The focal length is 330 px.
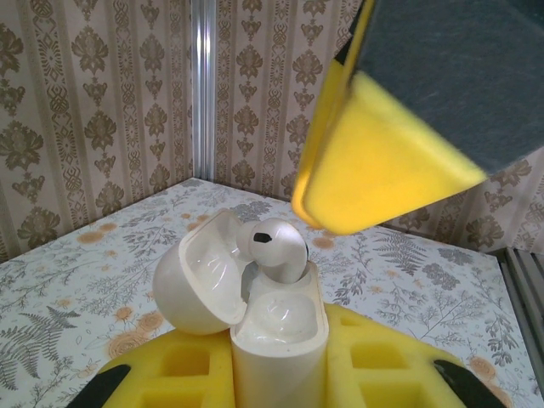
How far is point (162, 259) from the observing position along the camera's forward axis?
69 mm

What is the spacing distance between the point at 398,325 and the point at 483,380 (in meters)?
0.106

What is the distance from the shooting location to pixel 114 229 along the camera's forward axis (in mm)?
597

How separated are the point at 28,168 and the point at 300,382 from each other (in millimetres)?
592

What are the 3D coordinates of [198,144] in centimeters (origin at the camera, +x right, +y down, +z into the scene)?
(-19.9, -15.8, 86.3)

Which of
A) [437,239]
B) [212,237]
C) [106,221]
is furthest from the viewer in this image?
[437,239]

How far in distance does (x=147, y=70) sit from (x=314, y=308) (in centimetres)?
71.3

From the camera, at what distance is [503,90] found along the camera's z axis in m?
0.071

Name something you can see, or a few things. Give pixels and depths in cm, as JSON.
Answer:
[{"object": "lid", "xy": [197, 274], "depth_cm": 6.9}, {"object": "charging case", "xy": [277, 336], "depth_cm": 6.8}]

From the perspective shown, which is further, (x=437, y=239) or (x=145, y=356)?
(x=437, y=239)

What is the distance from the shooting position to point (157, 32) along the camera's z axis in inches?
26.24

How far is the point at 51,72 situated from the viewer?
502mm

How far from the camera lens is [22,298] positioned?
0.422m

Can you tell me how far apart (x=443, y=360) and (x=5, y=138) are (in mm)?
594

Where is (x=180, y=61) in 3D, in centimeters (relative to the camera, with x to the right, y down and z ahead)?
(-21.4, -32.4, 74.7)

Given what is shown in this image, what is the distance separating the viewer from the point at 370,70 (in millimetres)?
70

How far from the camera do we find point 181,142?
819 millimetres

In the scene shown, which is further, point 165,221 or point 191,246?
point 165,221
